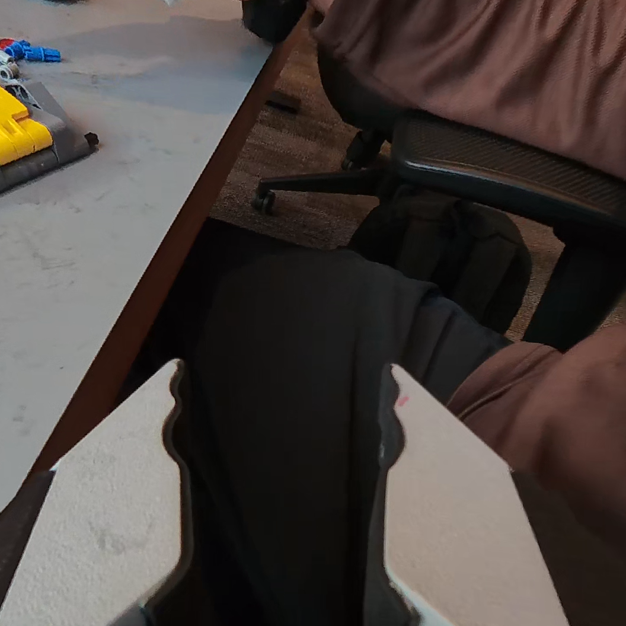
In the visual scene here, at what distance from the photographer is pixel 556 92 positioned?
0.301 m

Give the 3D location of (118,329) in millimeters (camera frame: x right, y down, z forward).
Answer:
(-66, 8, 158)

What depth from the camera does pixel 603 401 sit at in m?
0.181

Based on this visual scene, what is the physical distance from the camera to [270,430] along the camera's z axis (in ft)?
0.802

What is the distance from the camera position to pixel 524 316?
1.348 meters

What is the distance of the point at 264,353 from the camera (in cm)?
26.7

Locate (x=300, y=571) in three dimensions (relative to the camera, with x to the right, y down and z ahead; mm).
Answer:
(-6, 126, 208)

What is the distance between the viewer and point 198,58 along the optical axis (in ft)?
0.992

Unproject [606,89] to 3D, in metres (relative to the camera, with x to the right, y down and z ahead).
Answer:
(0.155, -0.112, 0.296)

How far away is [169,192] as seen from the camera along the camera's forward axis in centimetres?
21.1

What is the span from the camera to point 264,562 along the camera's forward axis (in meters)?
0.209

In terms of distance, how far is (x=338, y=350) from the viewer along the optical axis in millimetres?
282

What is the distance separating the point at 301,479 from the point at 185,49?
25.0 centimetres
